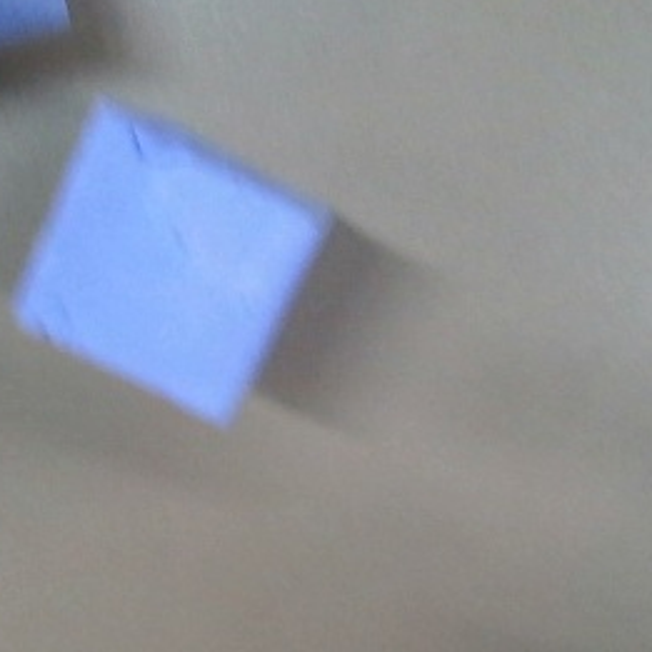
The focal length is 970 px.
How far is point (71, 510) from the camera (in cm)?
33.2
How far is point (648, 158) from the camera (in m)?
0.285
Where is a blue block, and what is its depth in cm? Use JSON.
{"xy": [168, 263], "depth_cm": 24.7}
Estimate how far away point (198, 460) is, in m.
0.324
